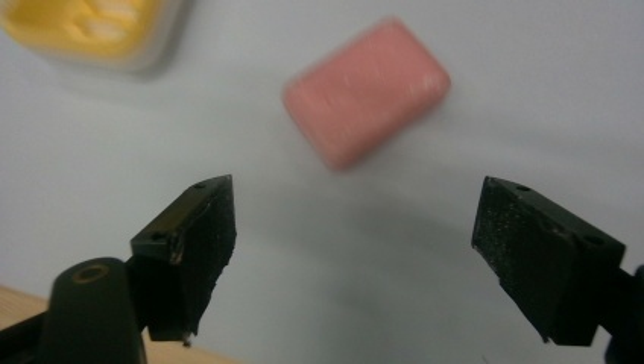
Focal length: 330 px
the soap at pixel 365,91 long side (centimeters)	8.0
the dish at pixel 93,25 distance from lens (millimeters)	221
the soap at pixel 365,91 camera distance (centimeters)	17.1
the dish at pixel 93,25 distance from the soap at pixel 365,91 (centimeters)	19.3
